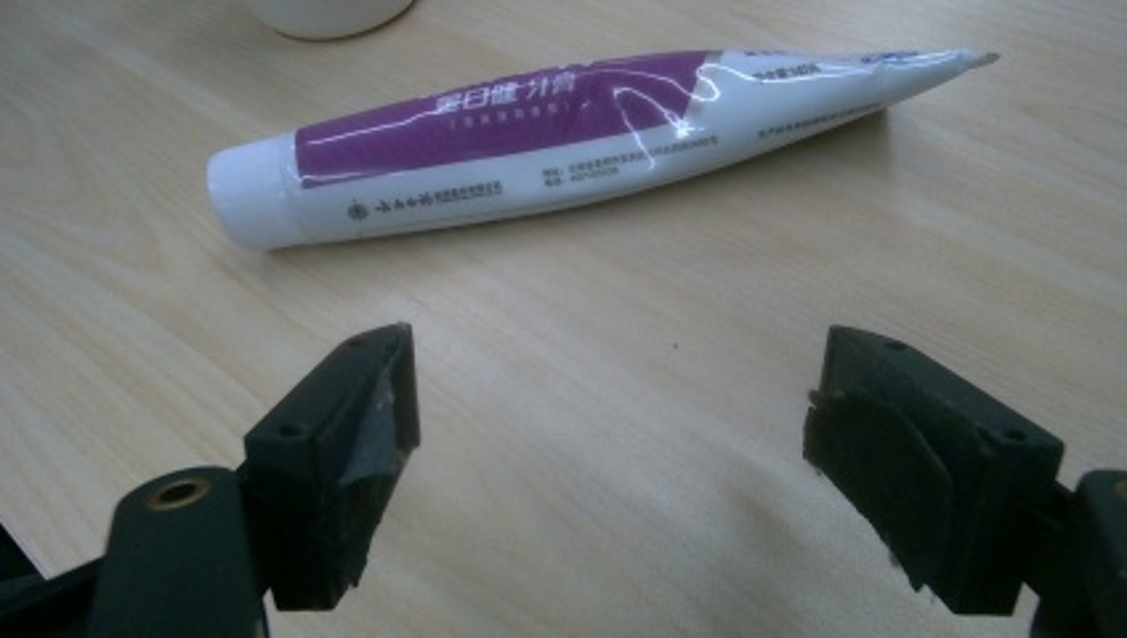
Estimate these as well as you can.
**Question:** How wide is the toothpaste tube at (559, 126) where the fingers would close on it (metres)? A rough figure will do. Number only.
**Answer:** 0.03

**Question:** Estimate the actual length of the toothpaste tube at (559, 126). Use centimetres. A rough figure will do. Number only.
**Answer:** 20

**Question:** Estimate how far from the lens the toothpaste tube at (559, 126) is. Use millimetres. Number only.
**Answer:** 148

